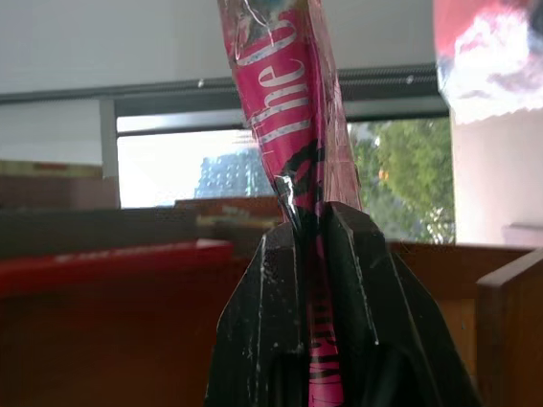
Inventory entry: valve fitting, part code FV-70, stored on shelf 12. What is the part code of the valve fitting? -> FV-70
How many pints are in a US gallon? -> There are 8 pints in a US gallon.
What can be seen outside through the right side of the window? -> green trees
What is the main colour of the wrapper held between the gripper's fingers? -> pink
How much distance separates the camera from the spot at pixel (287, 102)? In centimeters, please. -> 9 cm
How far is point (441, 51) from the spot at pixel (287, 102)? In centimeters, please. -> 44 cm
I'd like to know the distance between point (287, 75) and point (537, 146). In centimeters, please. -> 38 cm
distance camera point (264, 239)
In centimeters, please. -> 8 cm
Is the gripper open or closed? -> The gripper is closed on a wrapper.
